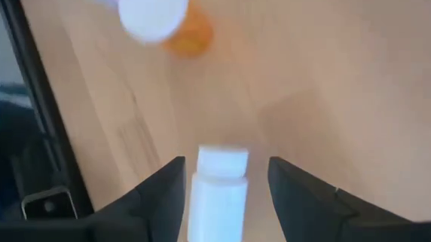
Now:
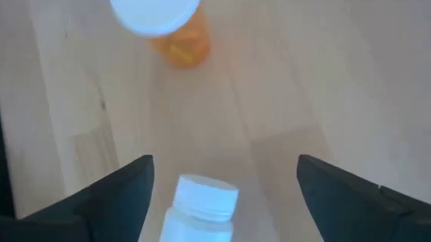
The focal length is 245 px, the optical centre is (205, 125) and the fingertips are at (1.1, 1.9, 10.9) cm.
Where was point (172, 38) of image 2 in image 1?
[176, 34]
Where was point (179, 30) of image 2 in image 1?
[179, 27]
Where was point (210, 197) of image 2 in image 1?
[225, 160]
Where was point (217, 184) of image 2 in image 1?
[230, 151]
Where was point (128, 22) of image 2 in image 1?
[137, 31]
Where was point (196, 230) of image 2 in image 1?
[217, 187]
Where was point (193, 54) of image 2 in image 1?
[197, 42]
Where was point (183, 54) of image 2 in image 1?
[190, 43]
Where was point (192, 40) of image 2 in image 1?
[195, 31]
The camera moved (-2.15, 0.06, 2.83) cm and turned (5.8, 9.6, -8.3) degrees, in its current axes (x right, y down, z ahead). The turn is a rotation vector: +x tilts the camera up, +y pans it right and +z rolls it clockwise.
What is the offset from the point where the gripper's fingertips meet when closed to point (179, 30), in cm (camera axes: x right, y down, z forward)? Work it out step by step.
Match in image 1: (179, 27)
Lens distortion: small
Corrected for the turn = (179, 27) rotated by (-5.8, -9.6, 8.3) degrees = (151, 47)
Disparity in x = 151 - 179 = -28 px
Pixels from centre = 151 - 205 = -54 px
Depth = (focal length * move right - pixels from centre * move ahead) / disparity = (245 * (-2.15) - (-54) * 2.83) / (-28) = (-526.75 - (-152.82)) / (-28) = -373.93 / (-28) = 13.4 cm
Right of the camera = (x - centre x) * depth / focal length = (179 - 205) * 13.4 / 245 = -1.4 cm
Down from the camera = (y - centre y) * depth / focal length = (30 - 125) * 13.4 / 245 = -5.2 cm
From the fingertips = (right, down, depth) - fingertips = (-1.4, -5.2, 13.4) - (1.1, 1.9, 10.9) = (-2.5, -7.1, 2.5) cm
Between the fingers? no
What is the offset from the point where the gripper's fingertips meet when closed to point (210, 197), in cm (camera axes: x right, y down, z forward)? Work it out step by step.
Match in image 1: (225, 160)
Lens distortion: small
Corrected for the turn = (225, 160) rotated by (-5.8, -9.6, 8.3) degrees = (177, 185)
Disparity in x = 177 - 210 = -33 px
Pixels from centre = 177 - 205 = -28 px
Depth = (focal length * move right - pixels from centre * move ahead) / disparity = (245 * (-2.15) - (-28) * 2.83) / (-33) = (-526.75 - (-79.24)) / (-33) = -447.51 / (-33) = 13.6 cm
Right of the camera = (x - centre x) * depth / focal length = (210 - 205) * 13.6 / 245 = 0.3 cm
Down from the camera = (y - centre y) * depth / focal length = (197 - 125) * 13.6 / 245 = 4.0 cm
From the fingertips = (right, down, depth) - fingertips = (0.3, 4.0, 13.6) - (1.1, 1.9, 10.9) = (-0.8, 2.1, 2.7) cm
Between the fingers? no
